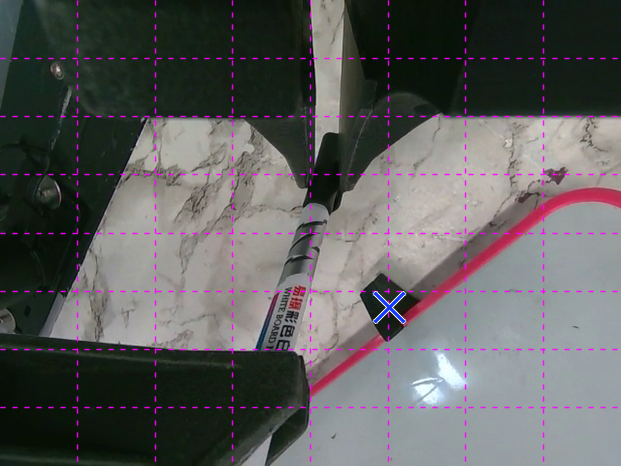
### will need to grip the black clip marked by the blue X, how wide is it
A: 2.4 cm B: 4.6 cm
A: 2.4 cm

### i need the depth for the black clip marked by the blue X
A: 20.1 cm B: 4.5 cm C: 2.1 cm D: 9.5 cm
A: 20.1 cm

